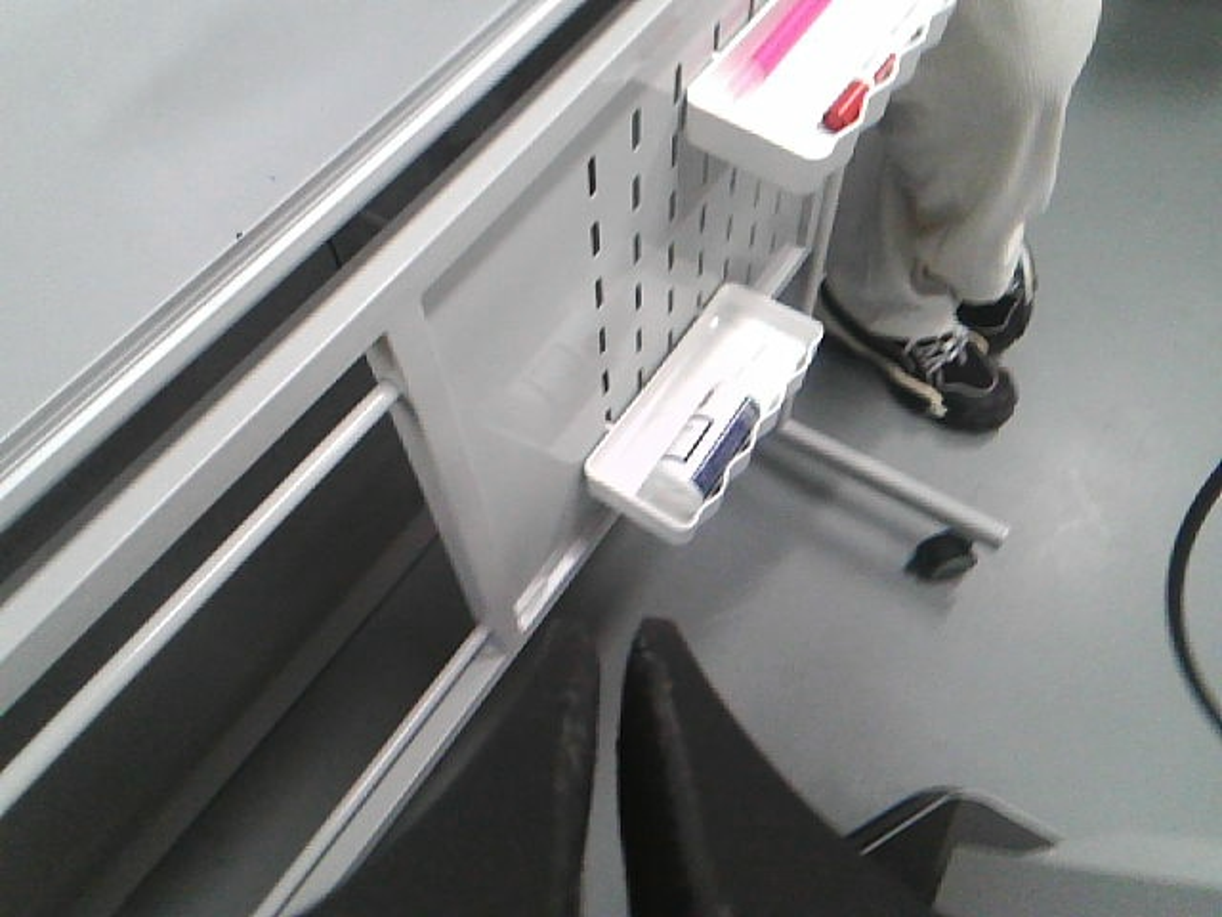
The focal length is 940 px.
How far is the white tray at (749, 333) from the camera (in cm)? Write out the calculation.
Physical size ~ 8.9 cm
Opposite edges: (655, 374), (755, 443)
Apparent size = sqrt((755 - 655)**2 + (443 - 374)**2) = 121 px
Depth = focal length * physical size / apparent size = 940 * 8.9 / 121 = 69.1 cm
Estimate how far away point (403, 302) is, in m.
0.351
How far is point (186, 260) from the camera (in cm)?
26.5
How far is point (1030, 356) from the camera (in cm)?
131.4
